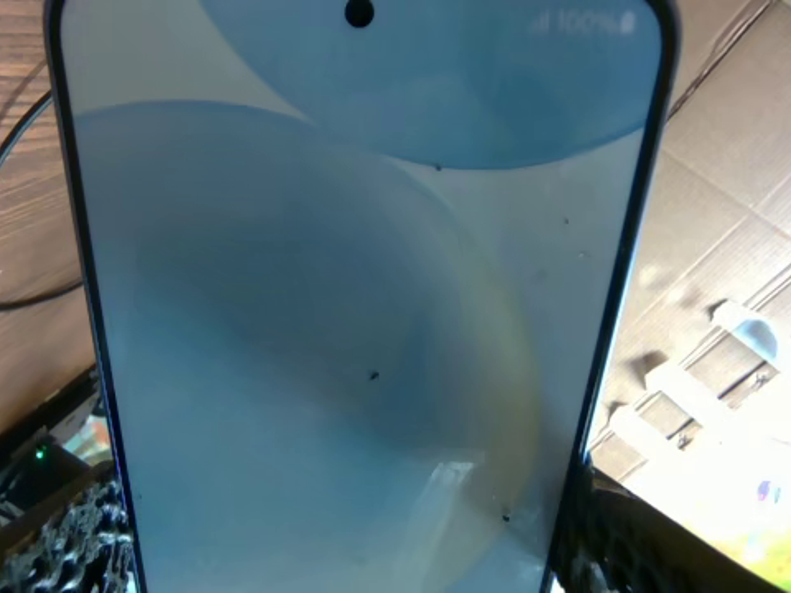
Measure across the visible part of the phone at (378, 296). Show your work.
Actual size ~ 7.3 cm
Endpoints: (88, 296), (620, 296)
Apparent size = 620 - 88 = 532 px
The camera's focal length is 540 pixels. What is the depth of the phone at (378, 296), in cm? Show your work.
Distance from the camera = focal length * actual size / apparent size = 540 * 7.3 / 532 = 7.4 cm
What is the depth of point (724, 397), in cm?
93.0
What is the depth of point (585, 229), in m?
0.069
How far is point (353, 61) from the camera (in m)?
0.064
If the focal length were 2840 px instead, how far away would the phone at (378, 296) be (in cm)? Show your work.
Distance from the camera = focal length * actual size / apparent size = 2840 * 7.3 / 532 = 39.0 cm
